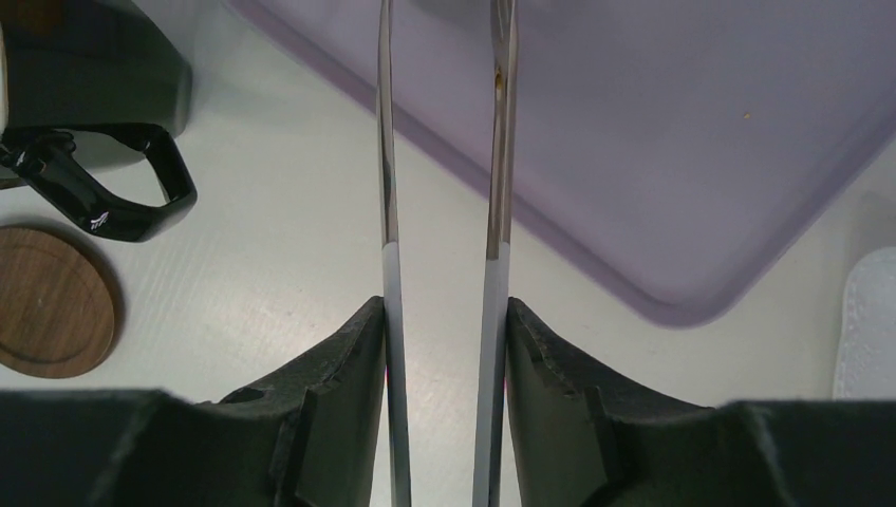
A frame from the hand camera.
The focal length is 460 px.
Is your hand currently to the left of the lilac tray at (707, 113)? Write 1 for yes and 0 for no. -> 1
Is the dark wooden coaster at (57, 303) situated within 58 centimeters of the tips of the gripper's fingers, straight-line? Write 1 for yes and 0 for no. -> 1
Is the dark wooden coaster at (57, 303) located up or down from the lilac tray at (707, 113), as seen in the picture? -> Down
